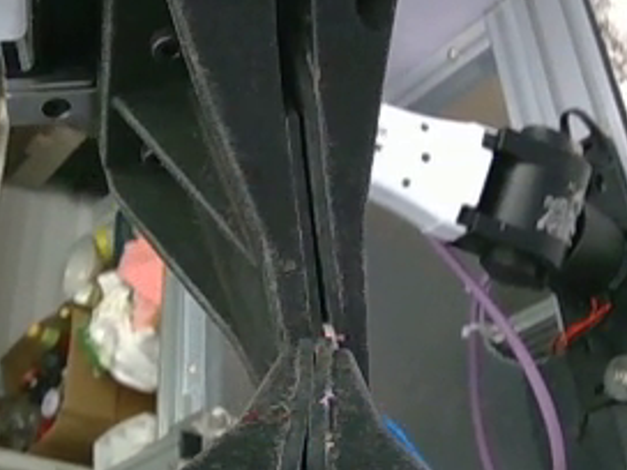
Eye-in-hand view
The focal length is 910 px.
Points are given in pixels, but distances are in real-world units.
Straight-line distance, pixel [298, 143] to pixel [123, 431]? 83.9 inches.
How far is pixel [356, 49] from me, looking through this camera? 6.0 inches.
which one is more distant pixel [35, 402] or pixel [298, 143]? Pixel [35, 402].
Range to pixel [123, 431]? 85.8 inches.
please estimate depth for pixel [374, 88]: 6.2 inches.
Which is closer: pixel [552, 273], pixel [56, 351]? Pixel [552, 273].
